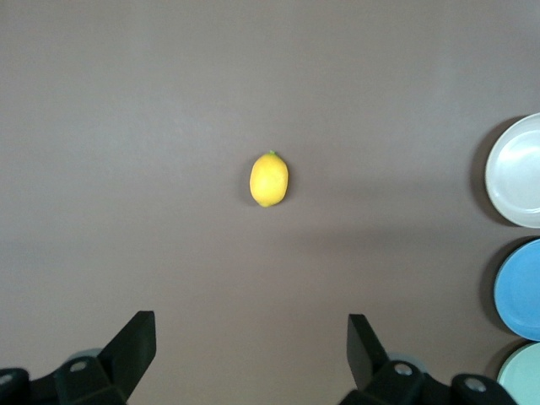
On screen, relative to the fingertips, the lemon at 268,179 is higher.
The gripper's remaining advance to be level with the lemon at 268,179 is 14.4 in.
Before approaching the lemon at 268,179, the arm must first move 0.1 in right and 2.9 in up.
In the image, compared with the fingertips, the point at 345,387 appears lower.
